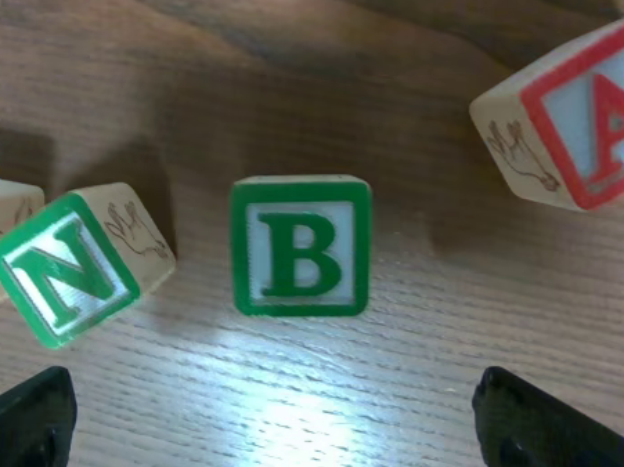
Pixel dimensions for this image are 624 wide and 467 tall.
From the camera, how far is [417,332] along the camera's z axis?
5.27 inches

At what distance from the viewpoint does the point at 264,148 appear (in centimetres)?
12.4

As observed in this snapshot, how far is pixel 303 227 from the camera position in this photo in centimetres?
9.7

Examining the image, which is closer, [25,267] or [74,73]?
[25,267]

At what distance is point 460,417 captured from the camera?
0.456 feet

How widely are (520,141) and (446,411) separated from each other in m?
0.082

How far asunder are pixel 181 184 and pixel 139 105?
0.081ft

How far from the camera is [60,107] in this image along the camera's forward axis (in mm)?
121

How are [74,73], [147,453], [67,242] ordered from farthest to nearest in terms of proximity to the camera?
[147,453]
[74,73]
[67,242]

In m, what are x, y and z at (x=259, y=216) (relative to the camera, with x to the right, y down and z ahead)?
(-0.012, -0.004, 0.096)

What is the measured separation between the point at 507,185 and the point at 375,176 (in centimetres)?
3.5

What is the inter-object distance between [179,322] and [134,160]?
0.163 ft

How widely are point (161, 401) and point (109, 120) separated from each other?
0.285ft

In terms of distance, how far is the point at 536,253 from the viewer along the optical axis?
0.130 meters

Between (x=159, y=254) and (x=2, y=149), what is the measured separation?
0.190 ft

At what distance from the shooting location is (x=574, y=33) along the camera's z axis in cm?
12.0

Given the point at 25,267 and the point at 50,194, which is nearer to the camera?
the point at 25,267

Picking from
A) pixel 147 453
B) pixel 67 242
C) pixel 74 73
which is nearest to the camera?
pixel 67 242

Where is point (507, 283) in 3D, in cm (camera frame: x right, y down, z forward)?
(5.4, 1.4, 13.2)

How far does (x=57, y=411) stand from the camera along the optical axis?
0.085 m

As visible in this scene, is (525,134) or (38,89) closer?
(525,134)

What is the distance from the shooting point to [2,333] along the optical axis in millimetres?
133

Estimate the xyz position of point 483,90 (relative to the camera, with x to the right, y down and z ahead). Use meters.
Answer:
(0.045, -0.038, 0.123)
